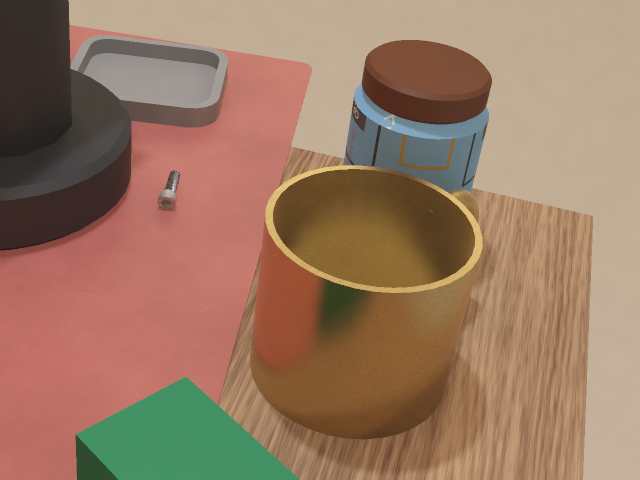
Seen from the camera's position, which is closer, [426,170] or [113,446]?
[113,446]

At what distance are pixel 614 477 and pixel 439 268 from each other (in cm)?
131.5

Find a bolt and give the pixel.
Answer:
[169, 192]

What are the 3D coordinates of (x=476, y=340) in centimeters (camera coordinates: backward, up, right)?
(-47.1, -4.7, 7.3)

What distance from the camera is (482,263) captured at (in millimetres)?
522

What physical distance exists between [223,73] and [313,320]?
0.284 metres

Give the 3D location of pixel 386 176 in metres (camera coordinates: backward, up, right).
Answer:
(-0.436, 0.027, 0.029)

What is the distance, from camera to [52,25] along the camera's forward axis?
0.464m

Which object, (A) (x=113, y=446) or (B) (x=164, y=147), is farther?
(B) (x=164, y=147)

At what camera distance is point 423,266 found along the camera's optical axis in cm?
45.0

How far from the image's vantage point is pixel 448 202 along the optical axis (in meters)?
0.425

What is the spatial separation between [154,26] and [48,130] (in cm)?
237.9

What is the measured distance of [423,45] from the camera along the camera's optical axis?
1.597 ft

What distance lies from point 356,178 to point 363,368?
90mm

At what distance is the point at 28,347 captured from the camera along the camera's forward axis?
0.430 metres

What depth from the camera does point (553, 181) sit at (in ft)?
7.761

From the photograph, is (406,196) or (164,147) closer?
(406,196)

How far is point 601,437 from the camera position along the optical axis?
1702mm
